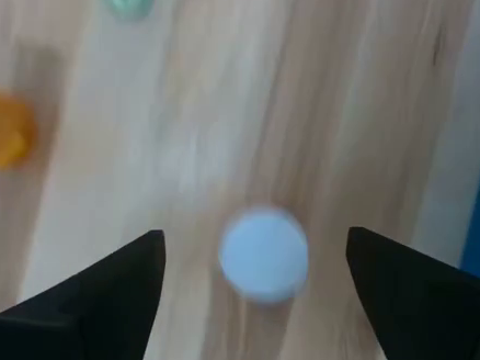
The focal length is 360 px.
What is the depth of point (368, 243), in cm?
9.3
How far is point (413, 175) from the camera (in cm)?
15.6
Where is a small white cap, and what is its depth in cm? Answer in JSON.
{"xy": [265, 243], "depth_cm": 9.8}
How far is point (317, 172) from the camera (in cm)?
16.0
